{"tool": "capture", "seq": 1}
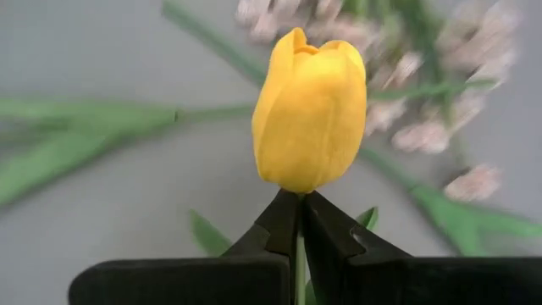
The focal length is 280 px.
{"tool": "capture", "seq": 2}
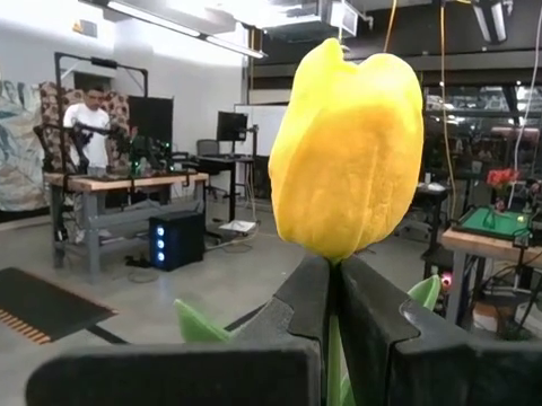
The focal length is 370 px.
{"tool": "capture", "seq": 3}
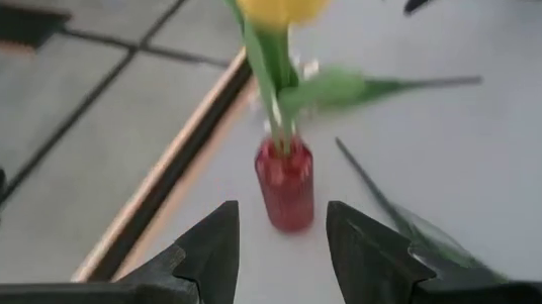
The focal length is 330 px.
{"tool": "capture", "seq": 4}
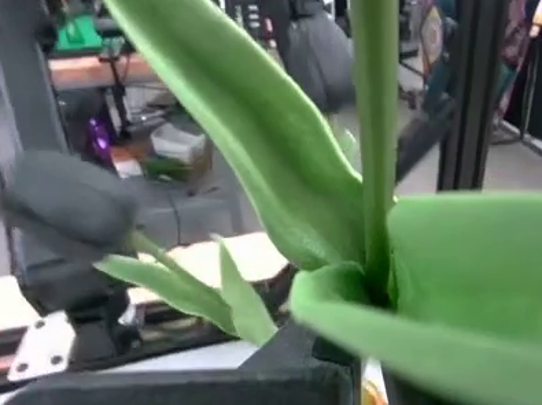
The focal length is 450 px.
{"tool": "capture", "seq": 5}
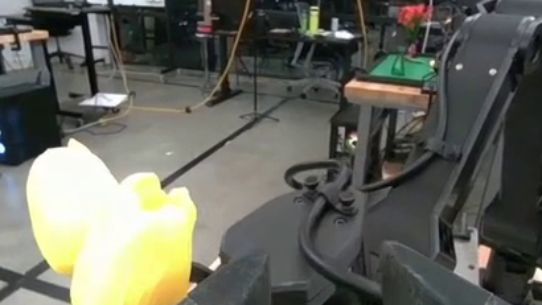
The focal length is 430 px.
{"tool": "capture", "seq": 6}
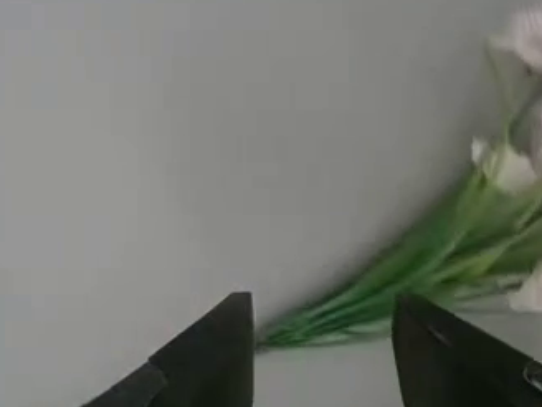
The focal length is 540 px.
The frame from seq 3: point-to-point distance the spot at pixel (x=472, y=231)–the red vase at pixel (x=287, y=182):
22 cm.
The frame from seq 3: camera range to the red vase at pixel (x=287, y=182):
27 cm.
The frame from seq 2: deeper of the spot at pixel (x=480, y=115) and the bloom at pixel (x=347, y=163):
The spot at pixel (x=480, y=115).
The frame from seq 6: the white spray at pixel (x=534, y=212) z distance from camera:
23 cm.
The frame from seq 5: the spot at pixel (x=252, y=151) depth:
337 cm.
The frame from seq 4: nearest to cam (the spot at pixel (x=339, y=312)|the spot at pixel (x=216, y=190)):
The spot at pixel (x=339, y=312).
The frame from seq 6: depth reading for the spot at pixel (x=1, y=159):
22 cm.
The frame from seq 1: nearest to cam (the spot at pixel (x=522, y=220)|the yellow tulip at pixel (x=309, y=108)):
The yellow tulip at pixel (x=309, y=108).
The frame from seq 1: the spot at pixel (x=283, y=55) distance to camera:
9 cm.
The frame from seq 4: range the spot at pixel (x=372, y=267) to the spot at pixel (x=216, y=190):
182 cm.
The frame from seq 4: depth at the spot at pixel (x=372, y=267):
9 cm.
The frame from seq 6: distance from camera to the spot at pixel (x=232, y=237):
24 cm.
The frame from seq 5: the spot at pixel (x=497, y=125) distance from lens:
28 cm.
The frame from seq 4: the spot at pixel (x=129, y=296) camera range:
46 cm.
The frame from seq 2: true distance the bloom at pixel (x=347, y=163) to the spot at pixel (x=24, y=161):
548 cm.
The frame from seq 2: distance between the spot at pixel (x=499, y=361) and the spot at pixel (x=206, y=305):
297 cm.
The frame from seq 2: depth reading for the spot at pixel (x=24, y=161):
465 cm.
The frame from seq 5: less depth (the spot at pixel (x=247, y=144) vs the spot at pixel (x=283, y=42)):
The spot at pixel (x=247, y=144).
